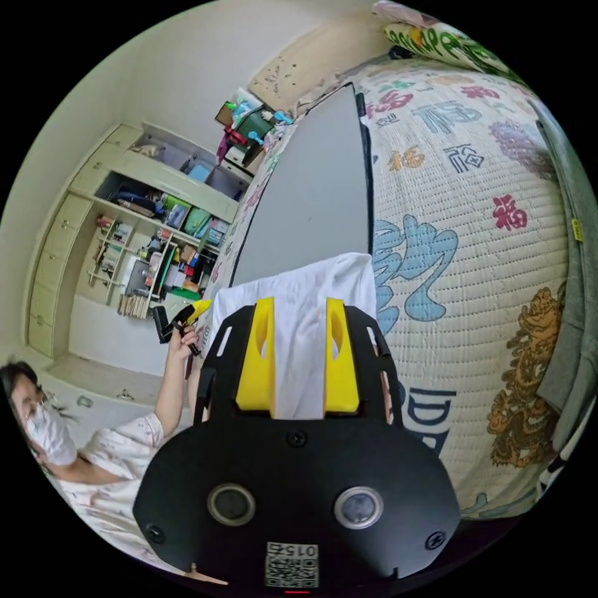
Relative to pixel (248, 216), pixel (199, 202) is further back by 1.97 m.
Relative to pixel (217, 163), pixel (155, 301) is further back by 0.40 m.
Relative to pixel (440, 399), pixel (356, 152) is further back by 0.26 m.
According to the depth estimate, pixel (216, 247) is 3.51 m from the camera.
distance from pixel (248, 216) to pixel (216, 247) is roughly 2.84 m
